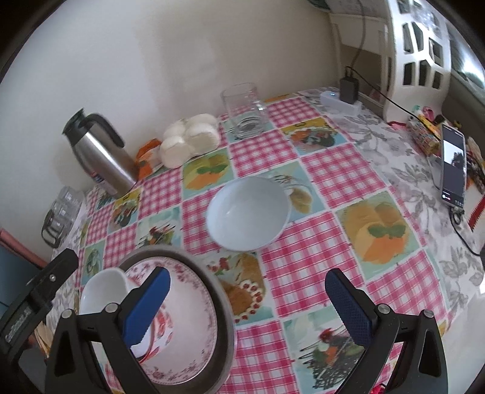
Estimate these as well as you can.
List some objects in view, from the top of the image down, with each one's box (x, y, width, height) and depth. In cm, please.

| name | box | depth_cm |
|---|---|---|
| black power adapter | [340, 70, 19, 35] | 31.4 |
| clear glass mug | [221, 82, 48, 57] | 36.8 |
| white power strip | [320, 91, 42, 25] | 38.7 |
| white bowl | [206, 177, 85, 74] | 27.3 |
| round metal tray | [119, 245, 118, 149] | 14.9 |
| pink floral plate | [126, 257, 91, 128] | 21.7 |
| white cup | [79, 267, 76, 95] | 17.4 |

